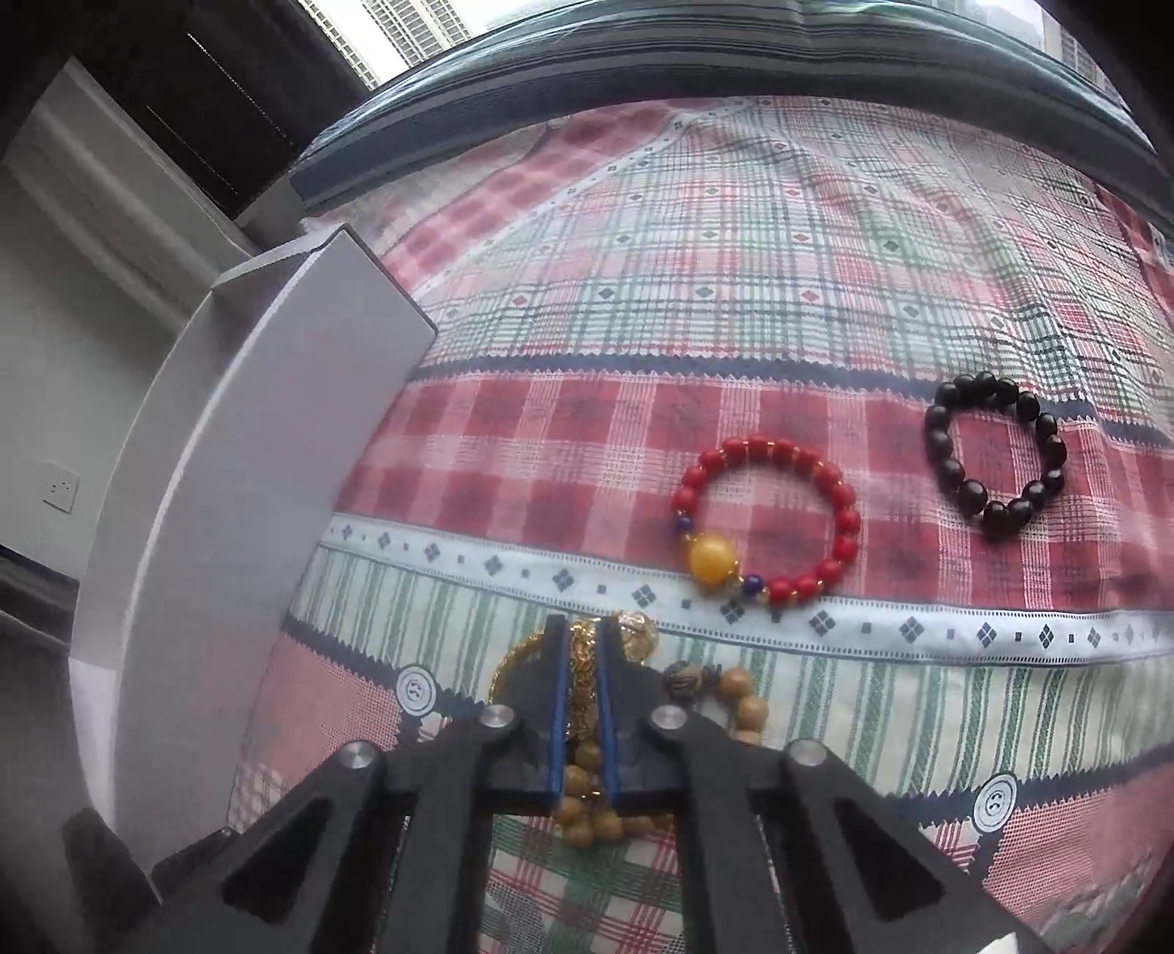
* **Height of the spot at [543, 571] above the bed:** 0.0cm
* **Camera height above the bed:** 16.1cm
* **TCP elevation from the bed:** 3.5cm
